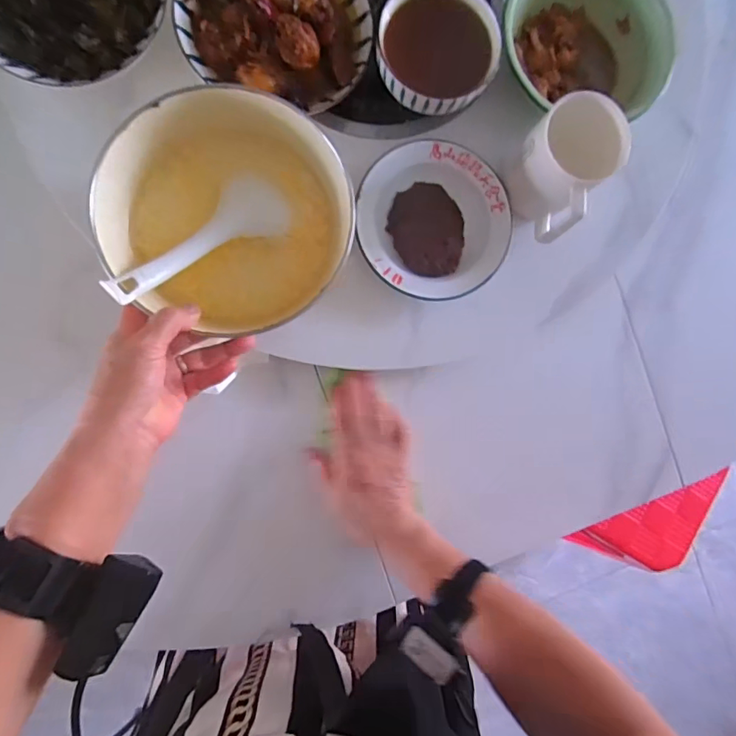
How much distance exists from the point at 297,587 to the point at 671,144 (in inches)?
25.19

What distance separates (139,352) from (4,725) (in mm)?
231

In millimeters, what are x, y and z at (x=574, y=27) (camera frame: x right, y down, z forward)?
(214, -353, 503)

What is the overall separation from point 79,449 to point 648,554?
0.98 m

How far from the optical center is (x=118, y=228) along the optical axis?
15.84 inches

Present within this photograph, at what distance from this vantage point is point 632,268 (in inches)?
21.95

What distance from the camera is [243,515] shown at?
0.50 metres

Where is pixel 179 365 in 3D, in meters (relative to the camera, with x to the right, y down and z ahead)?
(-0.158, -0.002, 0.408)

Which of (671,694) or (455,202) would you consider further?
(671,694)

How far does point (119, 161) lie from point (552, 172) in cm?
36.2

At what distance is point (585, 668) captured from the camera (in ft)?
1.14

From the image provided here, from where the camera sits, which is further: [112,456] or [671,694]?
[671,694]

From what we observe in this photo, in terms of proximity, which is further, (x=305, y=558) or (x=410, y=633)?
(x=305, y=558)

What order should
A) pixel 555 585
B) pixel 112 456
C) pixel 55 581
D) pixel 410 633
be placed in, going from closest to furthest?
pixel 55 581 → pixel 112 456 → pixel 410 633 → pixel 555 585

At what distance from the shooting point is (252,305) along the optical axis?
1.453ft

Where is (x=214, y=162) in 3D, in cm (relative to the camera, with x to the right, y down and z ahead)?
(-13.7, -18.3, 43.3)

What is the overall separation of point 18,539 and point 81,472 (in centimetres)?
4.9

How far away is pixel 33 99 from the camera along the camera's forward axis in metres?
0.45

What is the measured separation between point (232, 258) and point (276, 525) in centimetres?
27.3

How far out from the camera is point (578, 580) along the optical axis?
1.45 meters

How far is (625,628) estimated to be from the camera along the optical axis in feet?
4.85

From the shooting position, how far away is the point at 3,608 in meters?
0.28

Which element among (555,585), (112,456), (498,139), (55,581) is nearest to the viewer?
(55,581)
